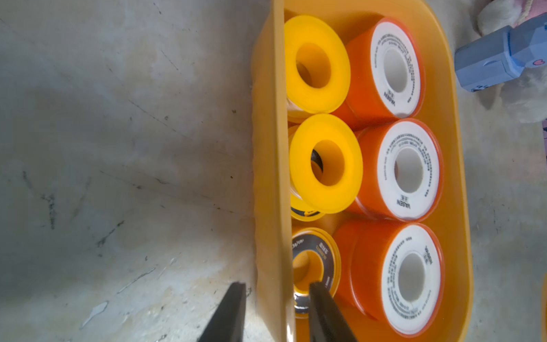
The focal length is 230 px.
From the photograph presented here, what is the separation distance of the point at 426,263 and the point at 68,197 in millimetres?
231

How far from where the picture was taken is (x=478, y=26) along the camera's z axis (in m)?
0.341

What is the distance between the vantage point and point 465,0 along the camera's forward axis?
33.9 cm

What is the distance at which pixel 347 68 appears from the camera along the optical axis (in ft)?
0.493

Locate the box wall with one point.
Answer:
(268, 170)

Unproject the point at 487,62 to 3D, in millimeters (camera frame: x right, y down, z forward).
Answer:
(273, -130, 278)

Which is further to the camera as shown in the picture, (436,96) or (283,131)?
(436,96)

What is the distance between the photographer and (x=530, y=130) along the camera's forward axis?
0.423 m

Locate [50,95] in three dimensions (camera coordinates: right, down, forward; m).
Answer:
(-0.117, -0.038, 0.124)

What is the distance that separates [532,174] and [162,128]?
0.612 meters

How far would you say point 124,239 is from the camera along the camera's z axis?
13.5cm

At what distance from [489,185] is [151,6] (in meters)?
0.459

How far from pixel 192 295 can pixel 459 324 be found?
7.34 inches

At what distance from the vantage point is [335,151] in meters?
0.142

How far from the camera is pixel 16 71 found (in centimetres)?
11.8

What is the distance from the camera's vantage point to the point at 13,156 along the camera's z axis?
117mm

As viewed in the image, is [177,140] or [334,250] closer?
[177,140]

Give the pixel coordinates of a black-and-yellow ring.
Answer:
[313, 266]

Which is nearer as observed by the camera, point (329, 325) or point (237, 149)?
point (329, 325)
